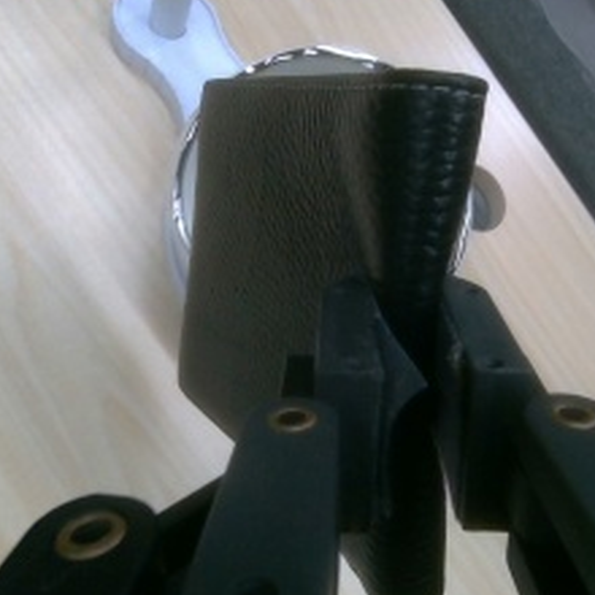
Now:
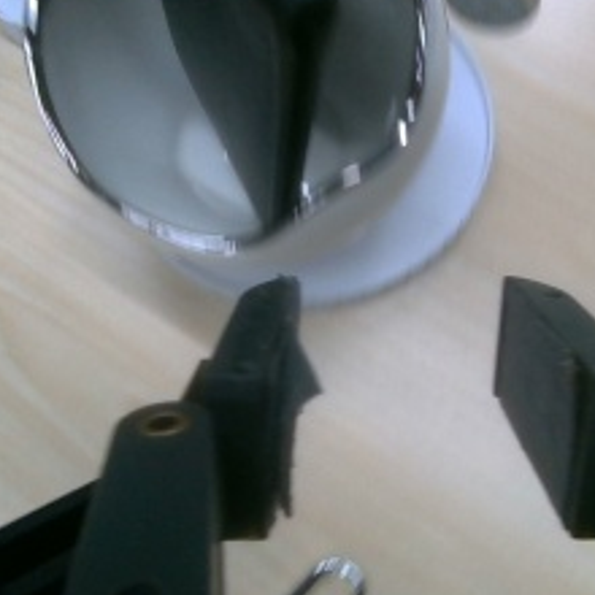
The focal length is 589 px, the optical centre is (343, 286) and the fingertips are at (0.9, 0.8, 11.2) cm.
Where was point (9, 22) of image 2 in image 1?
[128, 47]
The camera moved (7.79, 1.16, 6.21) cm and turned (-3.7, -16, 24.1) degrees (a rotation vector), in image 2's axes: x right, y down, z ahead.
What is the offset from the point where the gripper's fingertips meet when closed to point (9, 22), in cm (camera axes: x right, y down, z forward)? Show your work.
Same point in image 1: (128, 47)
Lens distortion: small
Without the rotation = (128, 47) rotated by (3.7, 16, -24.1) degrees = (214, 94)
Disparity in x = 214 - 9 = 205 px
Pixels from centre = 214 - 343 = -129 px
Depth = (focal length * move right - pixels from centre * move ahead) / disparity = (589 * 7.79 - (-129) * 6.21) / 205 = (4588.31 - (-801.09)) / 205 = 5389.4 / 205 = 26.3 cm
Right of the camera ≈ -15.1 cm
Down from the camera ≈ -11.9 cm
Offset = (right, down, depth) - fingertips = (-15.1, -11.9, 26.3) - (0.9, 0.8, 11.2) = (-16.0, -12.7, 15.1) cm
Is that point where the fingertips would close? no
